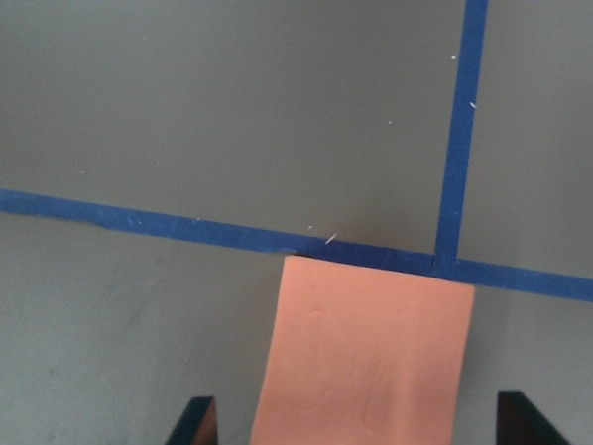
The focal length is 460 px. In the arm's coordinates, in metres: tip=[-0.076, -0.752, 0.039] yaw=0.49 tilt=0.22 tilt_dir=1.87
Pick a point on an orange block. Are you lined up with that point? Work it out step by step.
Orange block: pixel (360, 389)
Going straight down, the gripper lands at: (353, 405)
Gap right in the picture ≈ 0.000 m
Gap up in the picture ≈ 0.011 m
Picture right, in the arm's axes = (cos(yaw), sin(yaw)) = (cos(0.49), sin(0.49)) = (0.882, 0.471)
Picture up, in the arm's axes = (-sin(yaw), cos(yaw)) = (-0.471, 0.882)
Move = gap right * picture right + gap up * picture up = 0.000 * (0.882, 0.471) + 0.011 * (-0.471, 0.882) = (-0.005, 0.010) m
Goal = tip + move = (-0.076, -0.752) + (-0.005, 0.010) = (-0.081, -0.742) m
Length of the move = sqrt((-0.005)^2 + 0.010^2) = 0.011 m
Lined up (within 0.02 m)? 0.011 < 0.02, so yes
